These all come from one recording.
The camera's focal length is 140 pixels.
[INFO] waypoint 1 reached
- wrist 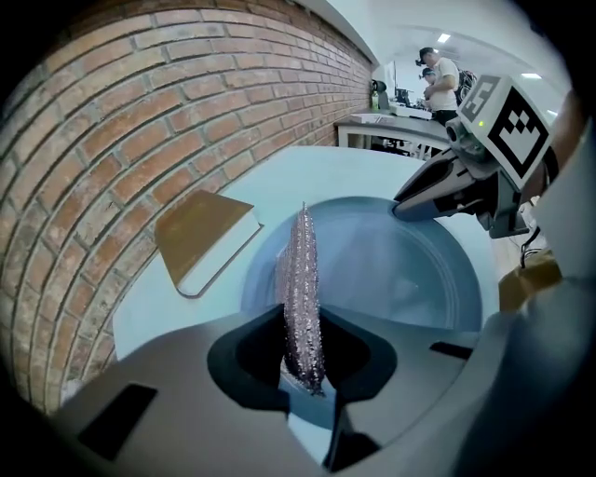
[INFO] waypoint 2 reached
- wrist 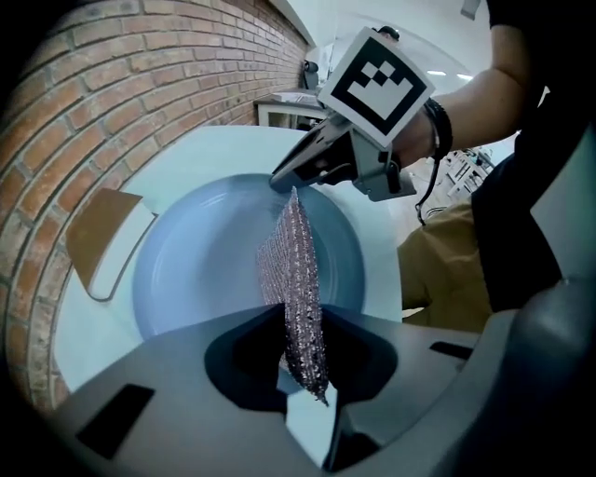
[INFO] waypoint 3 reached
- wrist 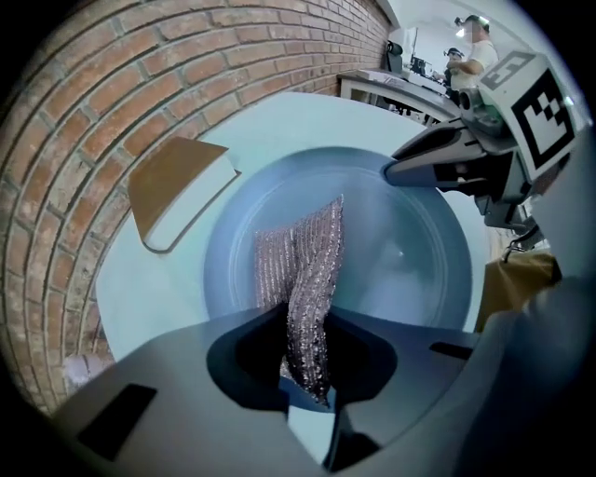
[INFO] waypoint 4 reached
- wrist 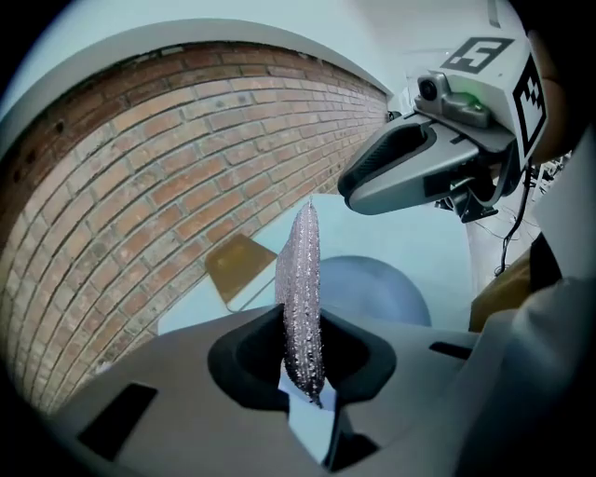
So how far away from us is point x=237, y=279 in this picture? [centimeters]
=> 30.4 cm
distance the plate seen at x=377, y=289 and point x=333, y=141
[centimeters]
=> 86.2 cm
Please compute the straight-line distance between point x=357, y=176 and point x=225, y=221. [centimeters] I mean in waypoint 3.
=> 15.8 cm
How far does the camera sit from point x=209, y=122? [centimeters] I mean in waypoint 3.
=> 26.9 cm
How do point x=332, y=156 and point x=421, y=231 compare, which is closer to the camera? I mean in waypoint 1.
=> point x=421, y=231
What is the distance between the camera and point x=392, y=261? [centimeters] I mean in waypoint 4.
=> 26.6 cm
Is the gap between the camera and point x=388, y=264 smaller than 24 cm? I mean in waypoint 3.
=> yes
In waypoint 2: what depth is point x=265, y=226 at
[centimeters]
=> 18.1 cm
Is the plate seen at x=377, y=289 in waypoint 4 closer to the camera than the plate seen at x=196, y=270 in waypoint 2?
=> no
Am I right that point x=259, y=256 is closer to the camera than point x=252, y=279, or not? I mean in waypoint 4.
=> no
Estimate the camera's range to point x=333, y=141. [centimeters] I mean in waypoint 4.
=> 75.2 cm
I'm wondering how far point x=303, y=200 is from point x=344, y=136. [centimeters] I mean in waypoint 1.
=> 91.0 cm
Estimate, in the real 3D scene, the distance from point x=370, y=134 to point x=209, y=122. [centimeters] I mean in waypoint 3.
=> 37.9 cm
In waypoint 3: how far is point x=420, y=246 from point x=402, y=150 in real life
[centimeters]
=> 11.0 cm
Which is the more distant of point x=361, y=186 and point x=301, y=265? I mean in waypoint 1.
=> point x=361, y=186
